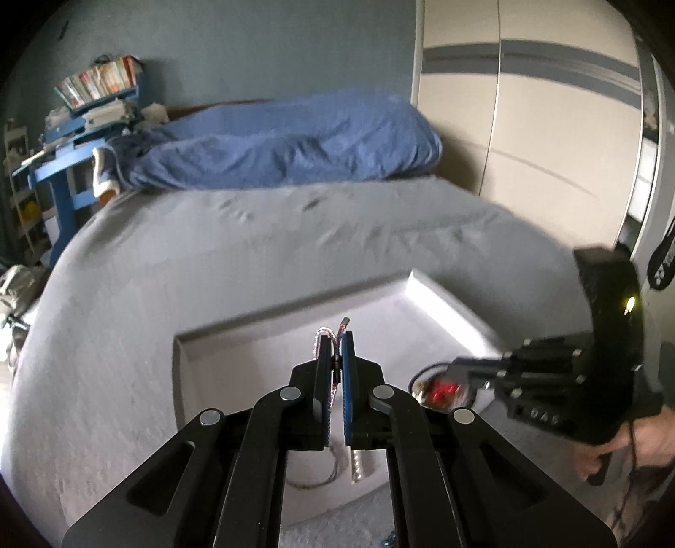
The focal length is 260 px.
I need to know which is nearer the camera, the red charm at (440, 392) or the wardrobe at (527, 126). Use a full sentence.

Between the red charm at (440, 392) and the wardrobe at (527, 126), the one more in the foreground is the red charm.

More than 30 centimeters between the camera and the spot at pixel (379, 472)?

No

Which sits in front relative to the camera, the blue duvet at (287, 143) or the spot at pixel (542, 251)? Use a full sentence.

Of the blue duvet at (287, 143) and the spot at pixel (542, 251), the lower depth value goes to the spot at pixel (542, 251).

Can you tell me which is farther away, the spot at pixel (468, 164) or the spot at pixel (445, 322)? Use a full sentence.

For the spot at pixel (468, 164) versus the spot at pixel (445, 322), the deeper object is the spot at pixel (468, 164).

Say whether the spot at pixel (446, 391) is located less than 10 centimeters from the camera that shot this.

No

